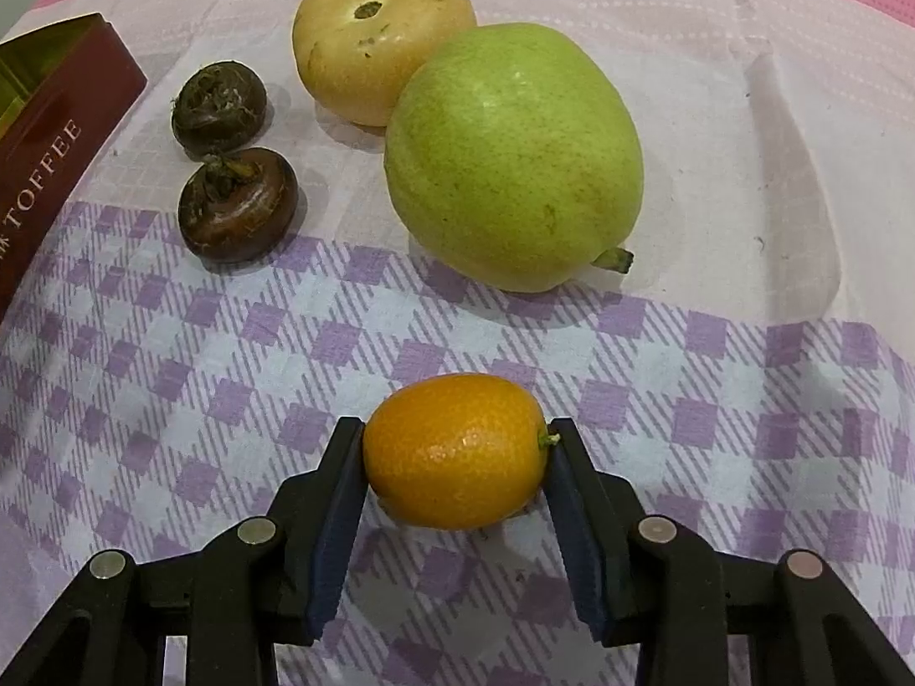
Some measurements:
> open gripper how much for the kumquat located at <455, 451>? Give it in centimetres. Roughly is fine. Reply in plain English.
To fit around the kumquat located at <455, 451>, the fingers should spread 4 cm.
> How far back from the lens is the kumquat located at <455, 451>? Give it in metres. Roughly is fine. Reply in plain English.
Along the camera's viewing axis, the kumquat located at <455, 451> is 0.10 m out.
